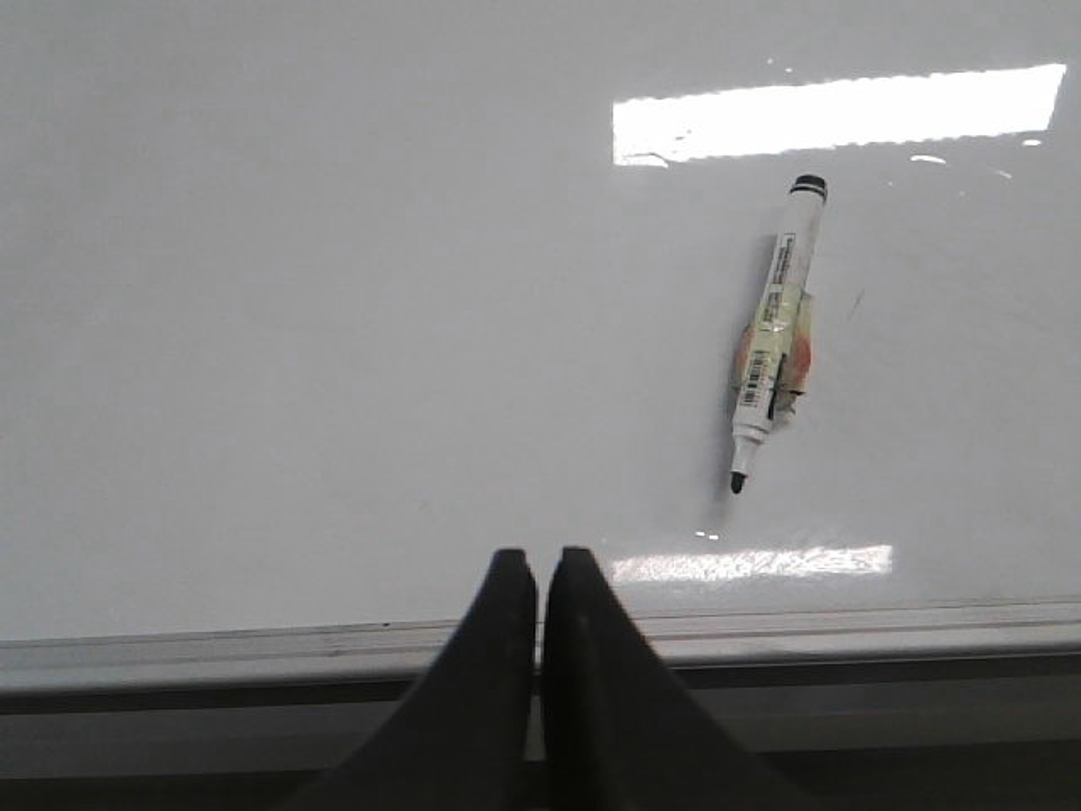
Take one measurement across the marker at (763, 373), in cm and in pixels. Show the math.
Physical size: about 13.3 cm
Endpoints: (731, 483), (820, 178)
Size in pixels = sqrt((820 - 731)^2 + (483 - 178)^2) = 318 px
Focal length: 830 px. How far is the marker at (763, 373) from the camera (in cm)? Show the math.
Depth = focal length * physical size / size in pixels = 830 * 13.3 / 318 = 34.7 cm
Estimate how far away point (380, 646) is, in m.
0.322
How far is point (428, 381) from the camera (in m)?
0.357
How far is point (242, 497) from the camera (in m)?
0.343
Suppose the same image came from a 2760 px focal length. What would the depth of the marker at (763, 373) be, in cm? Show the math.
Depth = focal length * physical size / size in pixels = 2760 * 13.3 / 318 = 115.4 cm
